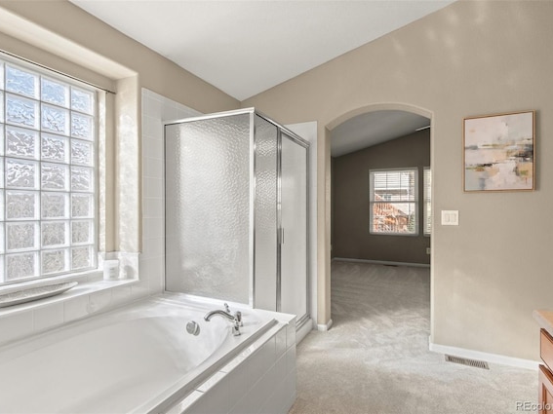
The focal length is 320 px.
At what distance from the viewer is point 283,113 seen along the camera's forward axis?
3.25 m

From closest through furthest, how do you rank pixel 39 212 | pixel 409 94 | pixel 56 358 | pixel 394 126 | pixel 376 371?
pixel 56 358
pixel 39 212
pixel 376 371
pixel 409 94
pixel 394 126

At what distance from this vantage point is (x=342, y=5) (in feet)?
7.61

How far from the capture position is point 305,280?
3.12 m

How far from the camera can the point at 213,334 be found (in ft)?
6.12

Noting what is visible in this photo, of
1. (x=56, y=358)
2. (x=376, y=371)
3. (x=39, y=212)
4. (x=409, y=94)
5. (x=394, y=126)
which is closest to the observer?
(x=56, y=358)

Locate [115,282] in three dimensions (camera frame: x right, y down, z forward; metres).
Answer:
(-1.12, 0.52, 2.16)

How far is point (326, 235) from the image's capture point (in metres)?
3.14

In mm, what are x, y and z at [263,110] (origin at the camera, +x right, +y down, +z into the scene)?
(-137, -1018, 3337)

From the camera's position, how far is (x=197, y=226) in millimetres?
2327

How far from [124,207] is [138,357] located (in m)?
1.03

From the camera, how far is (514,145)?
2.46 metres

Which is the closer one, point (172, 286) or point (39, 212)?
point (39, 212)

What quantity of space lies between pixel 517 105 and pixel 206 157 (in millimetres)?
2378

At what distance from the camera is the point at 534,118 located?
240 centimetres

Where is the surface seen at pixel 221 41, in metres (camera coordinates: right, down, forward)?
(-0.42, -1.26, 2.39)

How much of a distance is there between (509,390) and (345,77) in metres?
2.74

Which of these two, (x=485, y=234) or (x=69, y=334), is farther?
(x=485, y=234)

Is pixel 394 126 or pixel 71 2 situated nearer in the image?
pixel 71 2

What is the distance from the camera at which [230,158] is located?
223 cm

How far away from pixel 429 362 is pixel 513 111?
204 cm

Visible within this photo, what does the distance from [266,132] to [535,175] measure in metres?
2.03

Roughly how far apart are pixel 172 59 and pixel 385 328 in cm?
312
